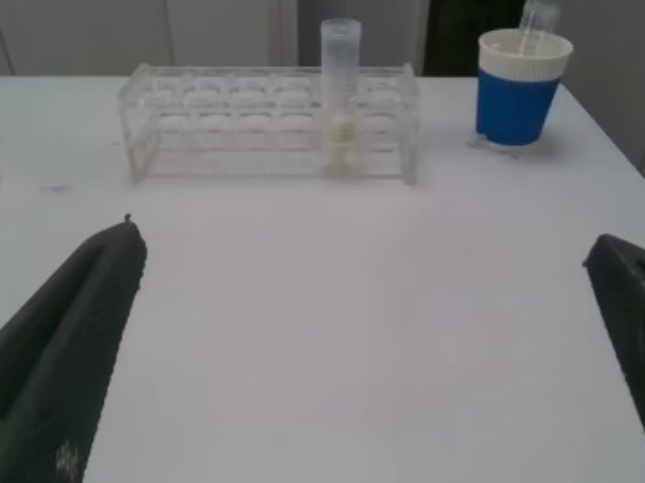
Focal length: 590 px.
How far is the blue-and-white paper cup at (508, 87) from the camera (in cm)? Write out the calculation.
Actual size ≈ 6.4 cm
Edge pixels: (479, 87), (556, 89)
Size in pixels = sqrt((556 - 479)^2 + (89 - 87)^2) = 77 px
Depth = focal length * actual size / size in pixels = 590 * 6.4 / 77 = 49.0 cm
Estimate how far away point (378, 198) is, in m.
0.466
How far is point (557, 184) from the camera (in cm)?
48.2
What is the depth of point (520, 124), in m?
0.511
